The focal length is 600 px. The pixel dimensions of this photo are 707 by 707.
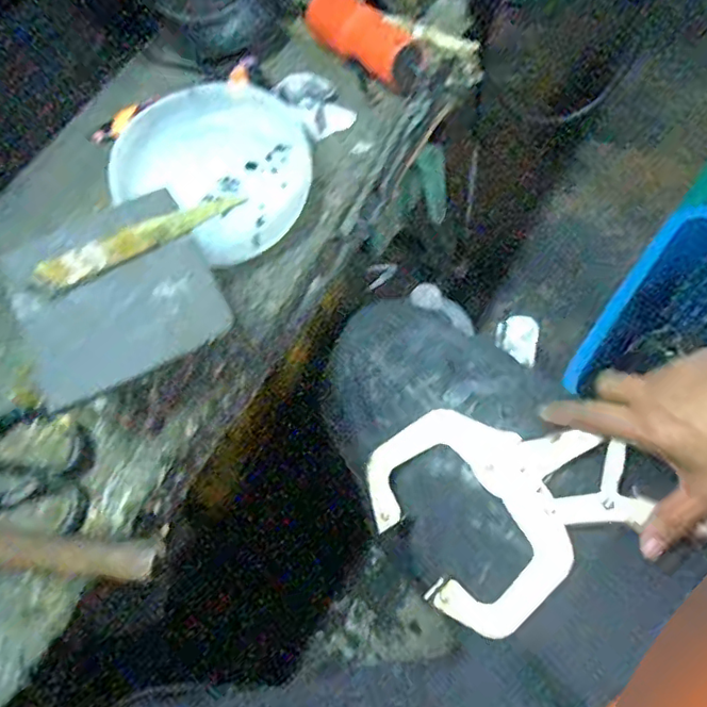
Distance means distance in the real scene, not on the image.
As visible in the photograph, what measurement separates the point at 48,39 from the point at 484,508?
54.4cm

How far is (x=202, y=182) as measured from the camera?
48.5 centimetres

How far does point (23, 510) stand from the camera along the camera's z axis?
400 mm

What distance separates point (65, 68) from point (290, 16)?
0.209 meters

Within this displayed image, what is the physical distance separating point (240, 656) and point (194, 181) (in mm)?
355

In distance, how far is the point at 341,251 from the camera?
1.624 ft

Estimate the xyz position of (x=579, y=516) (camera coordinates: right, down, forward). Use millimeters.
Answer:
(160, 116, 422)

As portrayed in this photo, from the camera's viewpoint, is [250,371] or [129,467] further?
[250,371]

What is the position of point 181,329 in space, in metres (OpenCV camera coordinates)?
(-0.104, -0.014, 0.369)

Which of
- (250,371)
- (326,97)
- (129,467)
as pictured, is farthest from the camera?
(326,97)

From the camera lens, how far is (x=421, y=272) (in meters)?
0.864

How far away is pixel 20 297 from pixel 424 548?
12.88 inches

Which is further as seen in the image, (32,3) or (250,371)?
(32,3)

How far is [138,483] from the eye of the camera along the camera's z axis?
1.345 ft

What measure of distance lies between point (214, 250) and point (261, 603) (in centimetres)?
25.8

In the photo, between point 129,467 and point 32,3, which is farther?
point 32,3

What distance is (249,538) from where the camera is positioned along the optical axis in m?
0.444

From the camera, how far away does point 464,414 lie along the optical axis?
0.468 m

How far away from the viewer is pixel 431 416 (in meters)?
0.471

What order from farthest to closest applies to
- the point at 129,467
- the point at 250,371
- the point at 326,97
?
the point at 326,97, the point at 250,371, the point at 129,467

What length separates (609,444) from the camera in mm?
427

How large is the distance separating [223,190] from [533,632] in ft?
1.320

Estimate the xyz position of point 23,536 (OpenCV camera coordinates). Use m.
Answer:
(-0.211, 0.117, 0.392)
